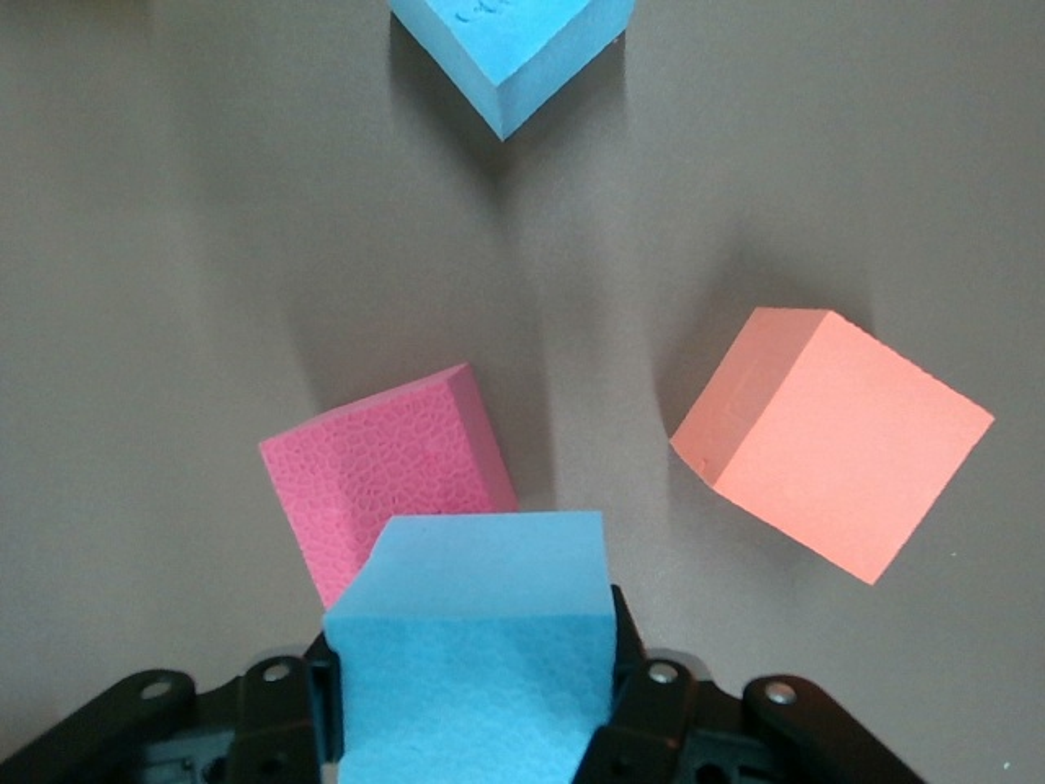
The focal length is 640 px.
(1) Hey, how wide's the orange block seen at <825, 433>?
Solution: About 8.0 centimetres.
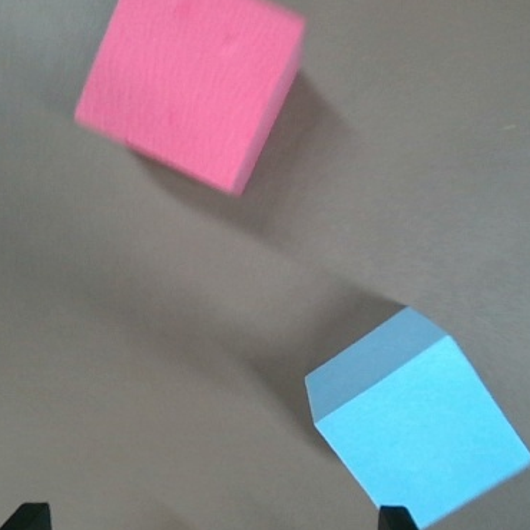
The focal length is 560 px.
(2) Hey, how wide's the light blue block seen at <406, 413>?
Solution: About 5.8 centimetres.
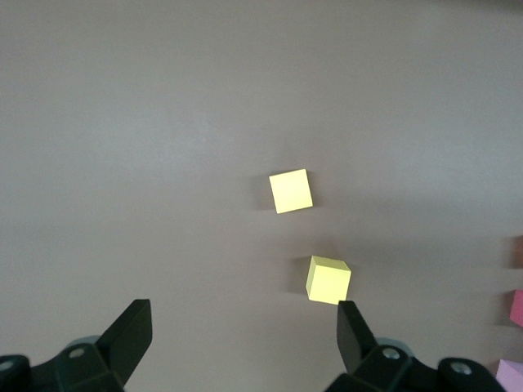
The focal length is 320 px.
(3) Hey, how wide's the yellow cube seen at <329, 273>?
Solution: About 6.8 centimetres.
